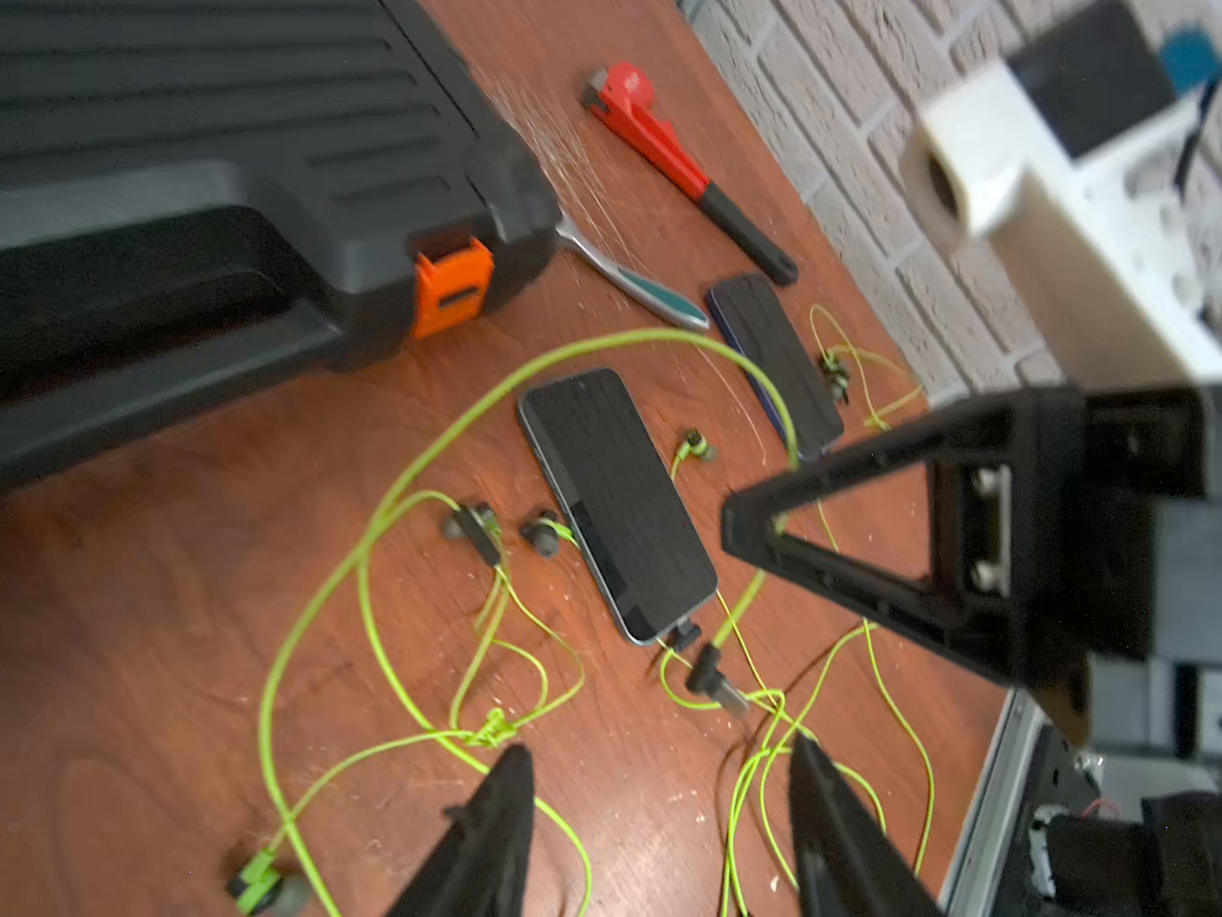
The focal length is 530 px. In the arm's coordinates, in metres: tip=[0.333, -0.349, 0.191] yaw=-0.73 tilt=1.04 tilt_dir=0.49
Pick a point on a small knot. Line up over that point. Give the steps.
Small knot: at (494, 734)
Going straight down, the gripper lands at: (466, 752)
Offset right in the picture ≈ 0.011 m
Offset up in the picture ≈ 0.007 m
Picture right, in the arm's axes = (cos(yaw), sin(yaw)) = (cos(-0.73), sin(-0.73)) = (0.745, -0.667)
Picture up, in the arm's axes = (-sin(yaw), cos(yaw)) = (0.667, 0.745)
Move = offset right × picture right + offset up × picture up = 0.011 × (0.745, -0.667) + 0.007 × (0.667, 0.745) = (0.013, -0.002) m
New position = tip + move = (0.333, -0.349) + (0.013, -0.002) = (0.346, -0.351) m
Distance to move = √(0.013² + (-0.002)²) = 0.013 m
Lined up before the move (within 0.02 m)? 0.013 < 0.02, so yes
